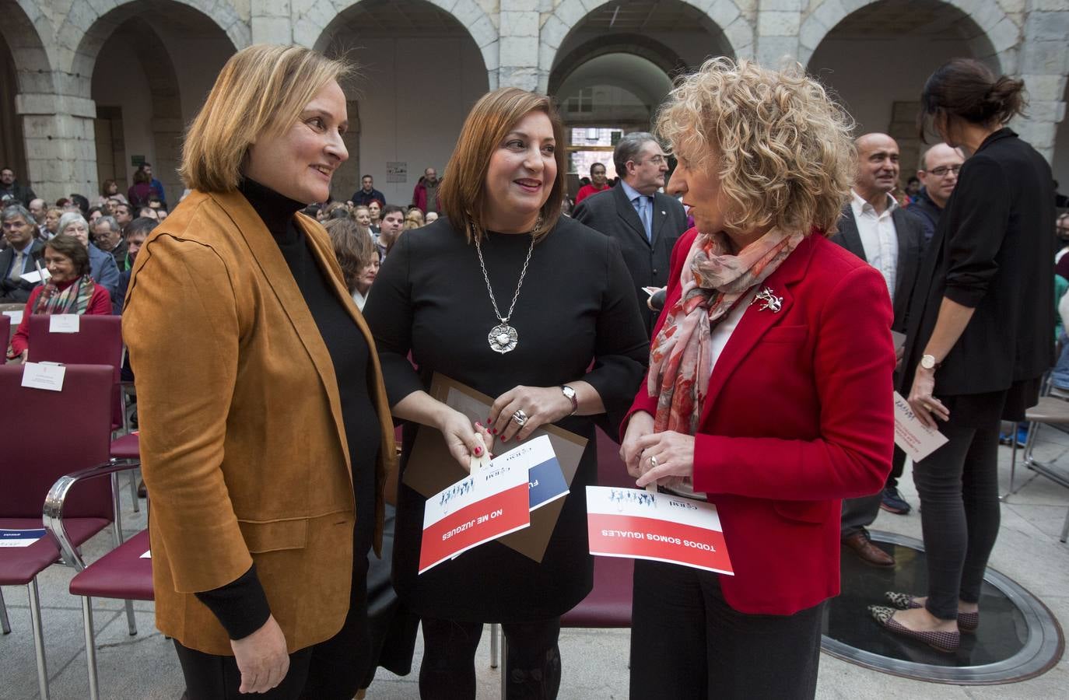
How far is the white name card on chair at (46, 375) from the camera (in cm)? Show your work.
Opposite edges: (22, 376), (64, 376)
Physical size ≈ 14.6 cm
Apparent size = 64 - 22 = 42 px
Focal length ≈ 720 px
Distance from the camera = focal length · physical size / apparent size = 720 · 14.6 / 42 = 250.3 cm
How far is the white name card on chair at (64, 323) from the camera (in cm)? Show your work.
Opposite edges: (49, 323), (79, 323)
Physical size ≈ 15.3 cm
Apparent size = 79 - 49 = 30 px
Distance from the camera = focal length · physical size / apparent size = 720 · 15.3 / 30 = 367.2 cm
